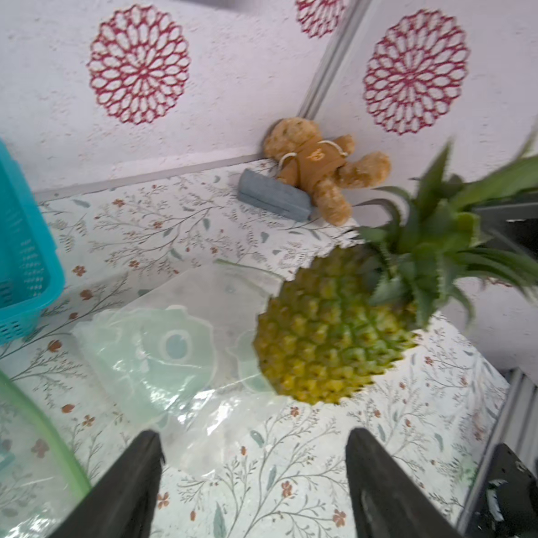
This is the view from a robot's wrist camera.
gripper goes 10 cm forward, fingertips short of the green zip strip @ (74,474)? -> Yes
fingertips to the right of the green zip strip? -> Yes
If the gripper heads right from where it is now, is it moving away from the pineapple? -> No
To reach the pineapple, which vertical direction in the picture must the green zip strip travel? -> Up
